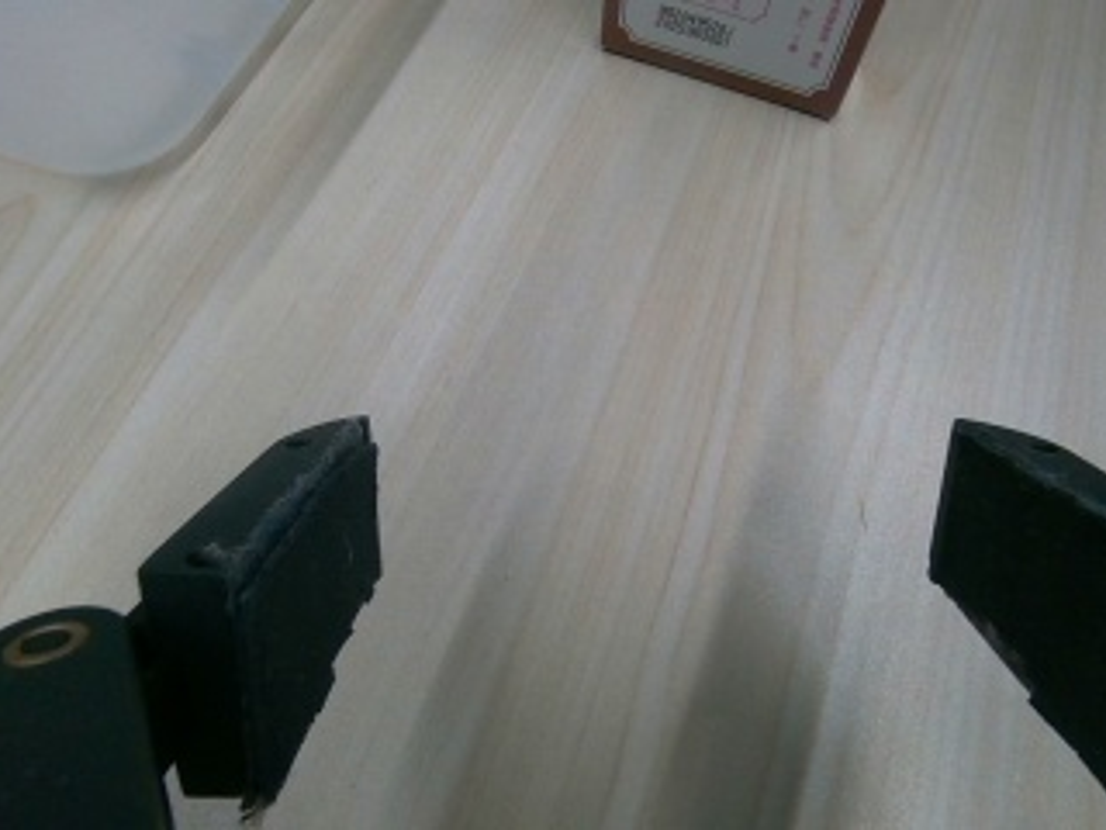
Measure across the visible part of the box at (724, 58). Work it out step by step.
True size ≈ 5.2 cm
Edges: (630, 58), (858, 58)
Apparent size = 858 − 630 = 228 px
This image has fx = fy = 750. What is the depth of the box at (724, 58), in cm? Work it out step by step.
Distance = focal length × true size ÷ apparent size = 750 × 5.2 ÷ 228 = 17.1 cm
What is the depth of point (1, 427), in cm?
13.9
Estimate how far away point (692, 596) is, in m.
0.131
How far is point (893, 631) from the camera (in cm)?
12.9
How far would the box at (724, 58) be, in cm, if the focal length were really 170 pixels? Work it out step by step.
Distance = focal length × true size ÷ apparent size = 170 × 5.2 ÷ 228 = 3.9 cm
